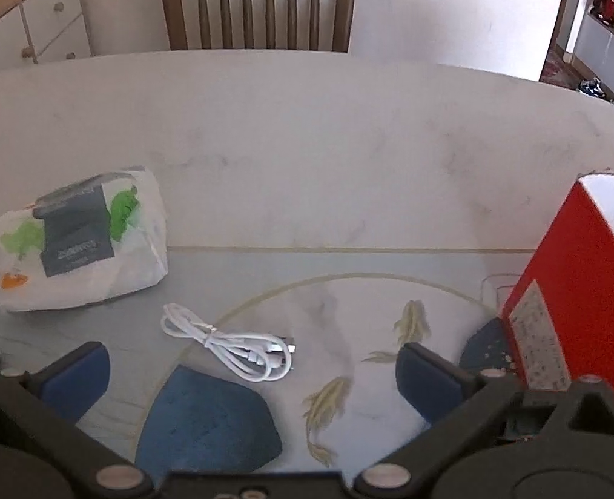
The camera sees pixel (x=39, y=343) at a depth of 22.6 centimeters.
Between pixel (x=343, y=306) and pixel (x=568, y=0), the one that comes first in depth is pixel (x=343, y=306).
Measured from the camera, the farther of pixel (x=378, y=6) and pixel (x=284, y=115) is pixel (x=378, y=6).
By my estimate, pixel (x=410, y=432) is 21.2 centimeters from the camera.
Pixel (x=164, y=448) lies at roughly 19.7 centimeters from the camera.
